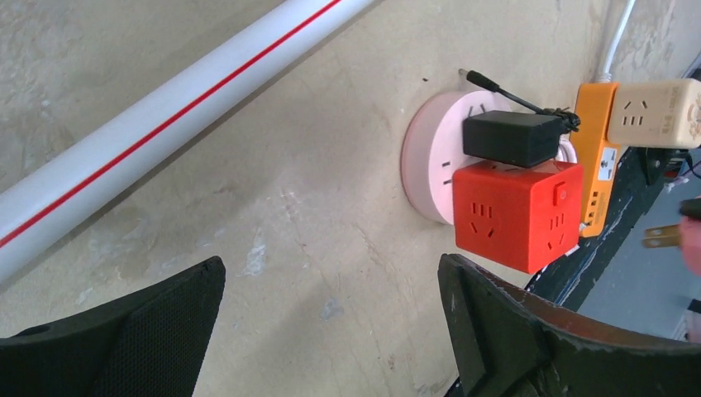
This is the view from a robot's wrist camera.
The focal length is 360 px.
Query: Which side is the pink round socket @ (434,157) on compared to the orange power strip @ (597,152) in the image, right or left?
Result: left
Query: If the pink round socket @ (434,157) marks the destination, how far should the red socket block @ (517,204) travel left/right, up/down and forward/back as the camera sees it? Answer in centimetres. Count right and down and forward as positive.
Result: -4.4, -3.1, 2.5
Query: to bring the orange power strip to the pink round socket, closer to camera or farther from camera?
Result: closer
